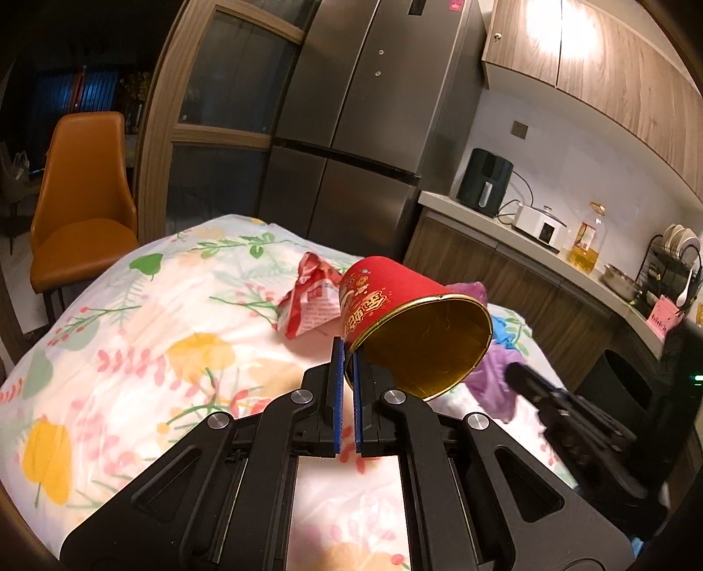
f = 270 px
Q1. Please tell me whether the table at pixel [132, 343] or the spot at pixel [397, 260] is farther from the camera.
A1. spot at pixel [397, 260]

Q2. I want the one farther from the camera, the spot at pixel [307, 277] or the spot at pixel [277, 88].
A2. spot at pixel [277, 88]

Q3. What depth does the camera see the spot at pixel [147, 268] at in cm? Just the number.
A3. 29.2

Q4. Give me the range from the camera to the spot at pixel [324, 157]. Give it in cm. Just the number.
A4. 98.4

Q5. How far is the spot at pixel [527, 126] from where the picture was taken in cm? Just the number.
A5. 105.0

